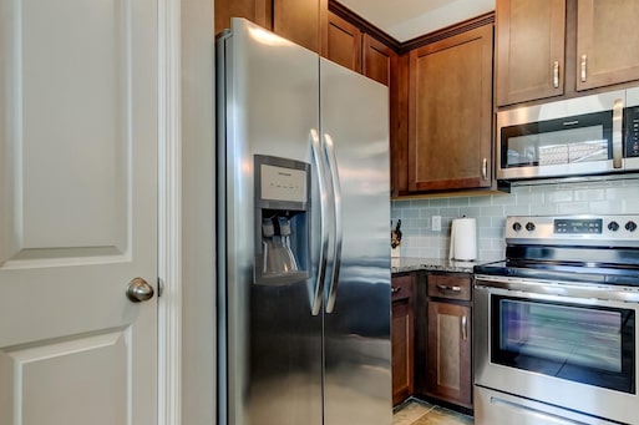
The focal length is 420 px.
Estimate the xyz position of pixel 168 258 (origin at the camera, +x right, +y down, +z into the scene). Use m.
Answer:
(-0.47, 0.14, 1.25)

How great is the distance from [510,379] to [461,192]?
3.84 feet

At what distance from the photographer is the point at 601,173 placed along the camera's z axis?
89.3 inches

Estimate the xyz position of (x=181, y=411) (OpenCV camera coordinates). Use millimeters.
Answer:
(-438, 629, 1265)

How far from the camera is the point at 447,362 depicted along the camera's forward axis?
2.50m

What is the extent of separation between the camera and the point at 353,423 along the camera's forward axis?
1.76 meters

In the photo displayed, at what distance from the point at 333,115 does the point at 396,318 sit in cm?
133

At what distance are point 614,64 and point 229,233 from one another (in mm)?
2101

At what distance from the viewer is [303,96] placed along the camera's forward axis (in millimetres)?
1559

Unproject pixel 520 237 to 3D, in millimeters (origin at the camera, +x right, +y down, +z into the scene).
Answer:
(1231, 157, 2664)

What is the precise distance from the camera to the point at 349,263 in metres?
1.75

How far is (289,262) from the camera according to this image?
1.54 metres

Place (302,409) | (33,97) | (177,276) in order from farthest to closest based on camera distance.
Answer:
(302,409), (177,276), (33,97)

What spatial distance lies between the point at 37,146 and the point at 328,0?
1.88 meters

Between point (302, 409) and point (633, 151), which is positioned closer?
point (302, 409)

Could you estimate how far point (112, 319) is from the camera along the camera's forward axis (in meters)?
1.12

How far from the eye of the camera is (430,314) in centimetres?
257

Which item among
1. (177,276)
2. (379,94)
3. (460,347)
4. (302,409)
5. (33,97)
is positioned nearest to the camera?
(33,97)

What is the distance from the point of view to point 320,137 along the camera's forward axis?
5.34 ft

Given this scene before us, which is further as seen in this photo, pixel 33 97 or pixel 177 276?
pixel 177 276

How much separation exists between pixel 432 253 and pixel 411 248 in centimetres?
18

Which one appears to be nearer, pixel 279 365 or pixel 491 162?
pixel 279 365

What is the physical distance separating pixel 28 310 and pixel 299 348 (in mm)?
894
